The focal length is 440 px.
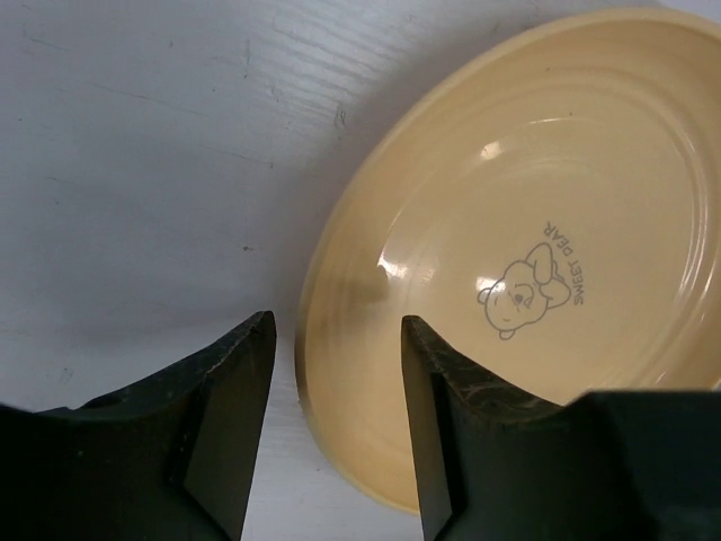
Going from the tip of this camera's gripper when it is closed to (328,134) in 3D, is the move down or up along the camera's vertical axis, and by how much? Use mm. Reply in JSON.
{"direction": "up", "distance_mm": 60}

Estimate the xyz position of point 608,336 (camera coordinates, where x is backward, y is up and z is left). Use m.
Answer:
(-0.201, -0.028, -0.118)

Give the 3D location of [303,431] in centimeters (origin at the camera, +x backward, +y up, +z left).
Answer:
(-18.5, -6.5, 2.0)

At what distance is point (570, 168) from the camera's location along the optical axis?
16.2cm

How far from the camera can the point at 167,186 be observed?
0.133 m

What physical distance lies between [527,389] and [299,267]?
0.399 ft

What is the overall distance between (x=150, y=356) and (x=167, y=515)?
0.299 ft

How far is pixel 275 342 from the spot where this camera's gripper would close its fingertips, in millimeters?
23

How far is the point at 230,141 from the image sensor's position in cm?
13.2

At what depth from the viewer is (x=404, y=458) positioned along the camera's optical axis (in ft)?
0.610

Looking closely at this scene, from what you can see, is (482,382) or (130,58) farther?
(130,58)

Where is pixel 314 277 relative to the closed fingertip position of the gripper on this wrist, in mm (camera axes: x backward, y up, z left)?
(-3, 16, 7)

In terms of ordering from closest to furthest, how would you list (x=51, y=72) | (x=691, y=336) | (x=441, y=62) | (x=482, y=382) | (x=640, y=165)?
1. (x=482, y=382)
2. (x=51, y=72)
3. (x=441, y=62)
4. (x=640, y=165)
5. (x=691, y=336)

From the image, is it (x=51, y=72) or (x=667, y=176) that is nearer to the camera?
(x=51, y=72)

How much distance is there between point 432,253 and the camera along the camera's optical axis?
6.40 inches

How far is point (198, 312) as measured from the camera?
151mm

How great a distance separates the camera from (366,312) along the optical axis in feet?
0.536

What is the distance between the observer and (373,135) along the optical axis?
0.464ft

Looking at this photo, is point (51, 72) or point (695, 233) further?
point (695, 233)

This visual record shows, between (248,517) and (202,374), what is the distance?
13.8cm

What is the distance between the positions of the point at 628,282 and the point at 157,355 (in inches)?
7.64

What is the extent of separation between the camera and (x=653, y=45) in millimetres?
139

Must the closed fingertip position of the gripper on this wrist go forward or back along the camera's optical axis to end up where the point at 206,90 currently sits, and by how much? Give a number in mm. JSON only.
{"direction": "back", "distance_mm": 24}

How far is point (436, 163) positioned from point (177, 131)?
8.2 centimetres

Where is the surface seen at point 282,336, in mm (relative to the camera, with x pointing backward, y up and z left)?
(-163, -23, 26)

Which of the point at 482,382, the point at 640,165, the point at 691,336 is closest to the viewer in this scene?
the point at 482,382

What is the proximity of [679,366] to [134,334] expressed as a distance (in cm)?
23.9
